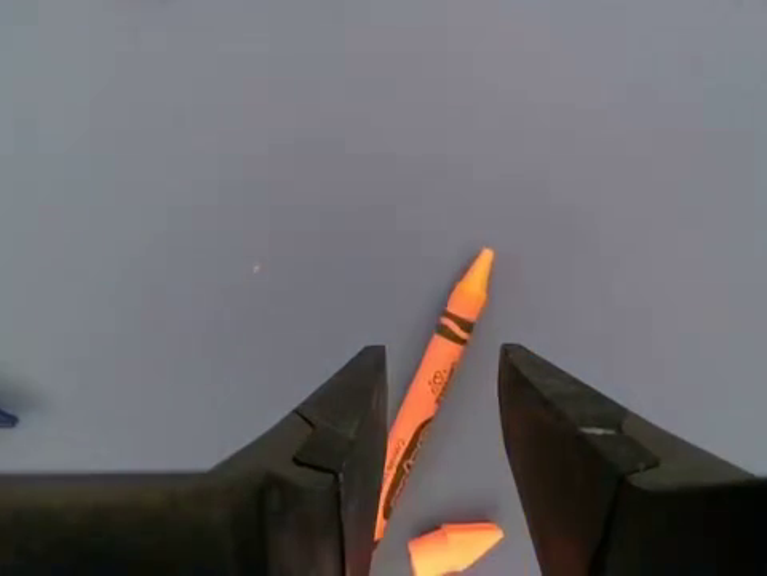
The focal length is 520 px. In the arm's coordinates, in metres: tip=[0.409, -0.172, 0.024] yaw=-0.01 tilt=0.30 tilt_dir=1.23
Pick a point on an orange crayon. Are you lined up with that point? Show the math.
Orange crayon: pixel (435, 381)
Going straight down, the gripper lands at: (427, 352)
Gap right in the picture ≈ 0.002 m
Gap up in the picture ≈ -0.008 m
Picture right, in the arm's axes = (cos(yaw), sin(yaw)) = (cos(-0.01), sin(-0.01)) = (1.000, -0.010)
Picture up, in the arm's axes = (-sin(yaw), cos(yaw)) = (0.010, 1.000)
Move = gap right · picture right + gap up · picture up = 0.002 · (1.000, -0.010) + (-0.008) · (0.010, 1.000) = (0.002, -0.008) m
Goal = tip + move = (0.409, -0.172) + (0.002, -0.008) = (0.411, -0.180) m
Length of the move = √(0.002² + (-0.008)²) = 0.008 m
Lined up (within 0.02 m)? 0.008 < 0.02, so yes
